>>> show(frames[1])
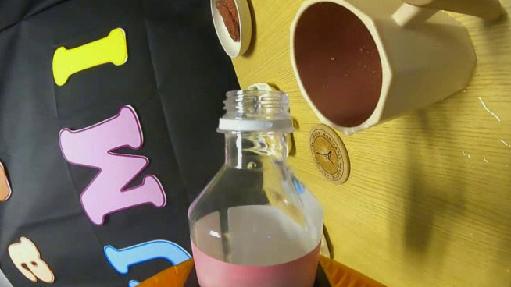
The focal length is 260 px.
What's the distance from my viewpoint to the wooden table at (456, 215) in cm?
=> 17
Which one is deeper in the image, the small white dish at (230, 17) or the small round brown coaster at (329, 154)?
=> small white dish
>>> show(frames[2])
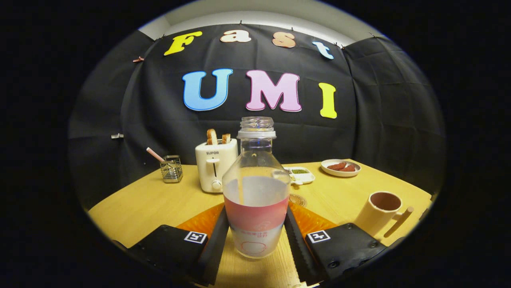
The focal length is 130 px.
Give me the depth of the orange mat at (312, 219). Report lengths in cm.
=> 9
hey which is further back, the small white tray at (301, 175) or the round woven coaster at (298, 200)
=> small white tray
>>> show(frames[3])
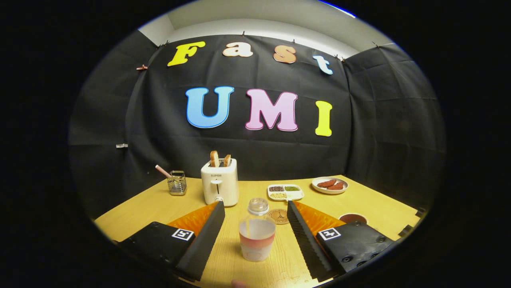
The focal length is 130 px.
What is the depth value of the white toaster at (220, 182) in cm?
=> 39
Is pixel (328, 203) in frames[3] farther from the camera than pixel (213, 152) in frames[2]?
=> yes
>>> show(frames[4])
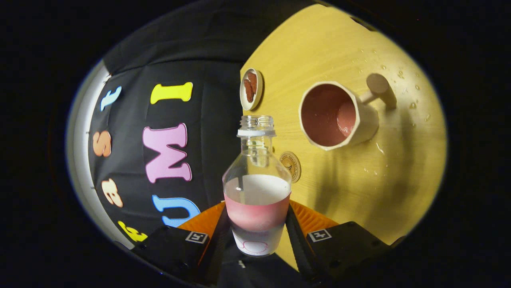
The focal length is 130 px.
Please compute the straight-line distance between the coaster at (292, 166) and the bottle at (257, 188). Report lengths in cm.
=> 28
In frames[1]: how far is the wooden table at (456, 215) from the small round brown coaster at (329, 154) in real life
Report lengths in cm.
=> 22
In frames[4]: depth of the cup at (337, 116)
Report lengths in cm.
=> 20
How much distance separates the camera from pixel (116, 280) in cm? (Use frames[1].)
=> 69
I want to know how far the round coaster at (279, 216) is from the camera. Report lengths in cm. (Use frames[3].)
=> 37
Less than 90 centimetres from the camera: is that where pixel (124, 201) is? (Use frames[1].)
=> yes
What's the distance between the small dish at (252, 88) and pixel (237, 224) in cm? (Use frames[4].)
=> 57
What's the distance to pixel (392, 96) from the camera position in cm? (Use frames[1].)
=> 10
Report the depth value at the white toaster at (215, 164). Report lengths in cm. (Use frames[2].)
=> 35
